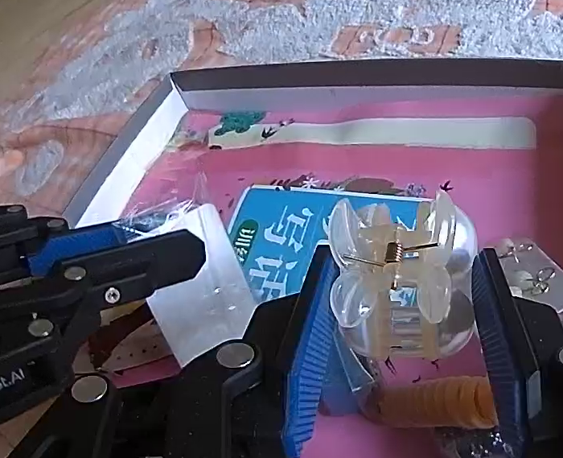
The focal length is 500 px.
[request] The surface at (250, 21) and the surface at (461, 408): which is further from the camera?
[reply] the surface at (250, 21)
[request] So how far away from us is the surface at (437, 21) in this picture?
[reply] 13.9 inches
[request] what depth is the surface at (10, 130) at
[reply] 19.7 inches
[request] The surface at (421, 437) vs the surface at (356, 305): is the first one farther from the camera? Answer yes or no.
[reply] yes
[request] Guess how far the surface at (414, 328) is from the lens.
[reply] 4.7 inches
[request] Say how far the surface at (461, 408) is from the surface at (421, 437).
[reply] 1.7 inches
